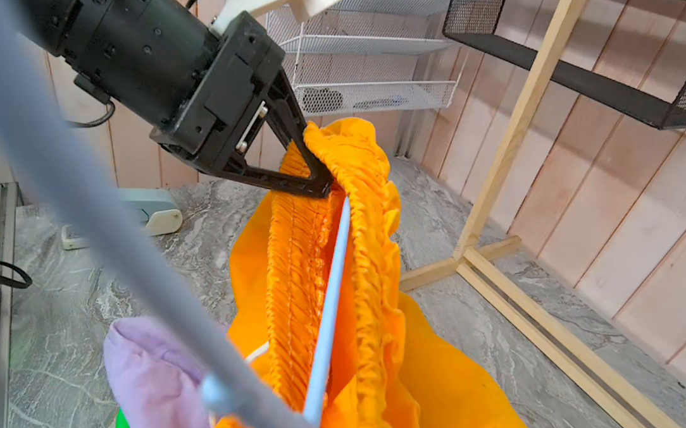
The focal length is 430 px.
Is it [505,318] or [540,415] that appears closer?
[540,415]

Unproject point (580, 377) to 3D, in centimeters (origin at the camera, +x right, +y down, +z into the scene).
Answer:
(27.0, 17.7, 50.4)

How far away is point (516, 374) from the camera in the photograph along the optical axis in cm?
50.3

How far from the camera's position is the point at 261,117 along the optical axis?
23.1cm

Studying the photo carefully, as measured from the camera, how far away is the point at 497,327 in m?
0.561

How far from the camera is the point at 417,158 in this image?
95.5cm

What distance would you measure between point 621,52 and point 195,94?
61.9cm

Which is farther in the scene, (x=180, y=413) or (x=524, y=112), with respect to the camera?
(x=524, y=112)

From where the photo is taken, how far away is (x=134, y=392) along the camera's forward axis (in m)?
0.272

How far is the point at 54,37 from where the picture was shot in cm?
18.6

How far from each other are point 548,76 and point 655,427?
36.2 cm

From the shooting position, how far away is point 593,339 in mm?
575

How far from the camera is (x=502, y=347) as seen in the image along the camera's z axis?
1.748 feet

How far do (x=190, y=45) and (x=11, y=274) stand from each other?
1.441ft

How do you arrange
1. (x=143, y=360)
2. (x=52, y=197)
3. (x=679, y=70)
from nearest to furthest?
(x=52, y=197), (x=143, y=360), (x=679, y=70)

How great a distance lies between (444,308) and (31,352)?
47.9 cm

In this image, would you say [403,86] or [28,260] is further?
[403,86]

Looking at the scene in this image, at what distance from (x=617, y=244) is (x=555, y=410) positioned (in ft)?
0.906

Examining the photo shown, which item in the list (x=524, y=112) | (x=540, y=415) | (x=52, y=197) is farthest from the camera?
(x=524, y=112)

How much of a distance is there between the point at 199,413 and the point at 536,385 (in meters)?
0.384

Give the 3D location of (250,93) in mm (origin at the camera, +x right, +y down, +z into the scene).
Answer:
(-49, -57, 217)

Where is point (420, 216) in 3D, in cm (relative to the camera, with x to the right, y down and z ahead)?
(12.9, 0.6, 74.5)

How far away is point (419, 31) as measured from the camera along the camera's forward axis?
73.0 cm
